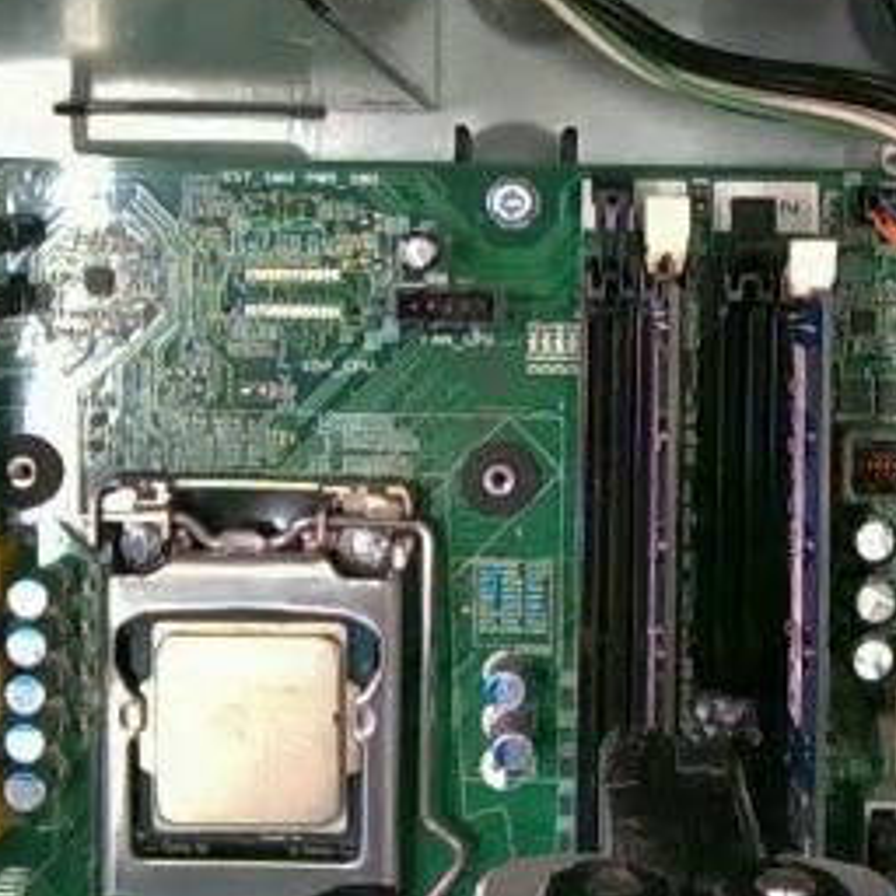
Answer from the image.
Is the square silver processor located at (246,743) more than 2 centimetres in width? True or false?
true

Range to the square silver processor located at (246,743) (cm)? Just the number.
21.2

